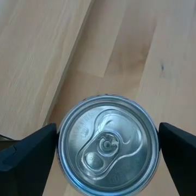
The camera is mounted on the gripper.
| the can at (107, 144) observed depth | 9.7 cm |
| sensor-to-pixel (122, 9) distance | 25.3 cm |
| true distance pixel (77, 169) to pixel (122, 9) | 23.3 cm |
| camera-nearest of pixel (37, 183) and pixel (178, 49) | Pixel (37, 183) |
